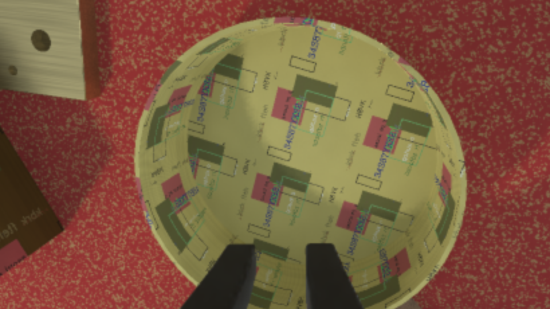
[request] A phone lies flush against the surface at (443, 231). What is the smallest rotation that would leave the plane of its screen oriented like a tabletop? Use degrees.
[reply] 85°
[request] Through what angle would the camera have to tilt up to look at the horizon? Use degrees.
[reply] 65°
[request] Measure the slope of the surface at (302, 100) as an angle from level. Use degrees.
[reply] 0°
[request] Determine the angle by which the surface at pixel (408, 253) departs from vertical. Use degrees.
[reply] 5°
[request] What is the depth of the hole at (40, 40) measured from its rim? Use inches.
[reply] 0.3 inches
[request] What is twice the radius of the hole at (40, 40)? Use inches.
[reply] 0.5 inches
